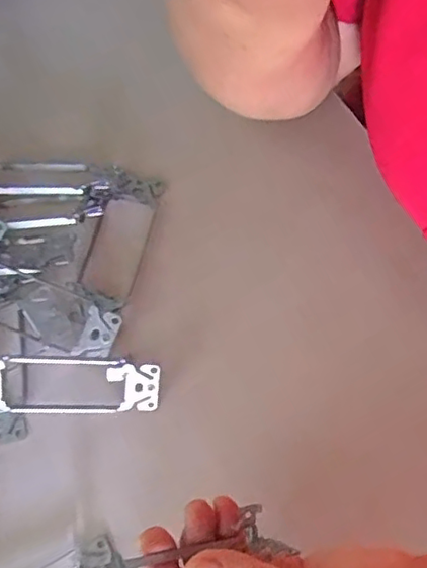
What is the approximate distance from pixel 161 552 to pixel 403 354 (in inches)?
7.14

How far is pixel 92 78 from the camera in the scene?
0.505m

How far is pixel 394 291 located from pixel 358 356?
0.047m

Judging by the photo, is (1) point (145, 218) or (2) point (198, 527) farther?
(1) point (145, 218)

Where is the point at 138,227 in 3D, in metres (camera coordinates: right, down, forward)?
(-0.050, -0.038, 0.422)

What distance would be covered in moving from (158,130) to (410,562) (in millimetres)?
307

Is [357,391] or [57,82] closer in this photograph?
[357,391]

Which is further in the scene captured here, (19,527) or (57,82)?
(57,82)

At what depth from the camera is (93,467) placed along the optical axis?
0.378m

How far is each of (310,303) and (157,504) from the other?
154 millimetres

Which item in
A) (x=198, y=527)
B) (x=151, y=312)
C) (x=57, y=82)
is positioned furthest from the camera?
(x=57, y=82)

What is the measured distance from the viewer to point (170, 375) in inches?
15.36

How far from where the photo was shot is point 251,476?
1.213ft

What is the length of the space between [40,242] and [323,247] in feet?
0.614

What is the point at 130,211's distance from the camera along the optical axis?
1.392ft

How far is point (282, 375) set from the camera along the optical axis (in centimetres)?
38.4

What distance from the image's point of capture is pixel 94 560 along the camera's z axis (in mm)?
366

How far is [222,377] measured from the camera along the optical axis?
388 millimetres

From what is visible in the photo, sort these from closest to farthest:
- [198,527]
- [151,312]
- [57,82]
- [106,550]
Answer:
[198,527], [106,550], [151,312], [57,82]

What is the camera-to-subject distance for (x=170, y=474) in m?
0.375

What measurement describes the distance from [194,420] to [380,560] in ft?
0.453

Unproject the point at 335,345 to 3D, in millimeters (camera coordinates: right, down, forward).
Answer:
(79, 39, 382)

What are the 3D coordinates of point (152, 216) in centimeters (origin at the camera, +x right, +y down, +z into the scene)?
(-4.0, -4.6, 42.1)
